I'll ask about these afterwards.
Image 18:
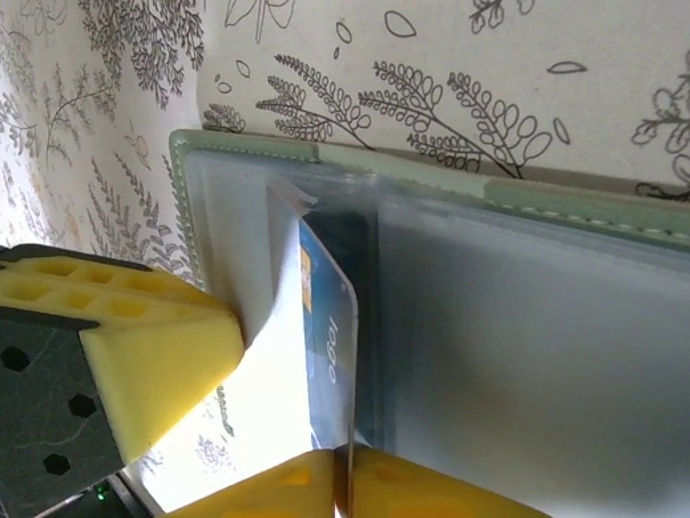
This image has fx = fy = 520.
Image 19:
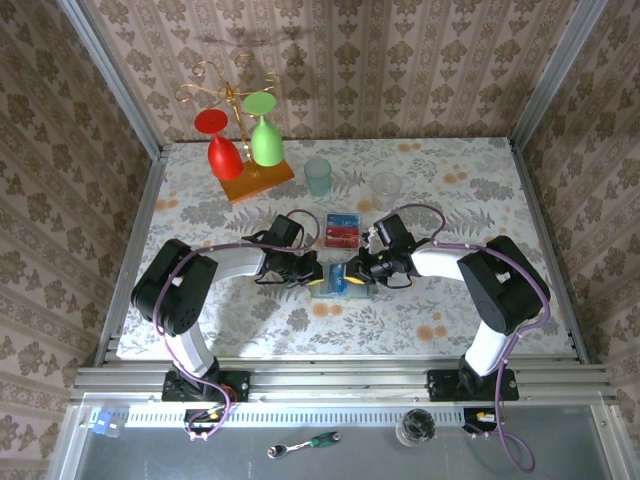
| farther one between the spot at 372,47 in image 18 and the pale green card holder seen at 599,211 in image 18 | the spot at 372,47 in image 18 |
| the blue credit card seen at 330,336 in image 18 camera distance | 96 millimeters |
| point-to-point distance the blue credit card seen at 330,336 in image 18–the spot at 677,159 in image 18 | 60 millimeters |
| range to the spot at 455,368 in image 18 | 97 millimeters |
